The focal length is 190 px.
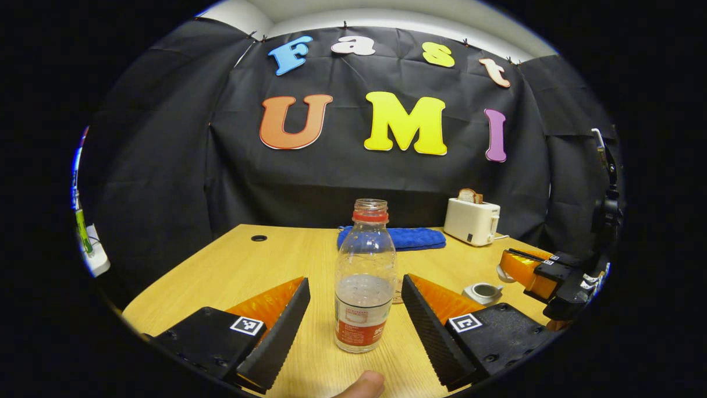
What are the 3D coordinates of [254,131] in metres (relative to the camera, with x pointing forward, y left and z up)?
(0.613, 0.394, 0.304)

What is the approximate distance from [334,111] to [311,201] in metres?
0.41

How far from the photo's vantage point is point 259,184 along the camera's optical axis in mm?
632

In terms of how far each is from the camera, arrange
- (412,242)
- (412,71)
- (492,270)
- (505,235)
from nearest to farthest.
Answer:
(492,270)
(412,242)
(505,235)
(412,71)

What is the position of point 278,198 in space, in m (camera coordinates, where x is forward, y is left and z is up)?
(0.648, 0.280, 0.002)

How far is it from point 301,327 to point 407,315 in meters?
0.15

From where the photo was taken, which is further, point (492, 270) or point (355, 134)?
point (355, 134)

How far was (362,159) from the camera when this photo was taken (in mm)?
655

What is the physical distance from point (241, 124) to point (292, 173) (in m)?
0.34

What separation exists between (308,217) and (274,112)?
501 mm

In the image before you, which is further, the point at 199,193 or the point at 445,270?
the point at 199,193

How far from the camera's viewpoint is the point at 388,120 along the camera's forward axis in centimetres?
64.6

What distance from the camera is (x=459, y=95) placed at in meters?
0.63

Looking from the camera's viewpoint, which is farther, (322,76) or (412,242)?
(322,76)

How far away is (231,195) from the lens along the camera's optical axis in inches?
24.98

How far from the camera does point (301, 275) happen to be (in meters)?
0.33

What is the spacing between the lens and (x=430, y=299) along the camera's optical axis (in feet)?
0.33

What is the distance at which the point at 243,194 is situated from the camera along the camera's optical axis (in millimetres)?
641

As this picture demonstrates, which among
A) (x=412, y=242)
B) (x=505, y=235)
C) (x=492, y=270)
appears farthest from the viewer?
(x=505, y=235)

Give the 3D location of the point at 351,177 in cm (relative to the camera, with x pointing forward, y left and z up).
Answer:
(65.5, 0.8, 8.9)

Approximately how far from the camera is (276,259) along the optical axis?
38.7 cm

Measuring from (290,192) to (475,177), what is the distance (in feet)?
2.52

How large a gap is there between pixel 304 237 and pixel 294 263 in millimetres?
184
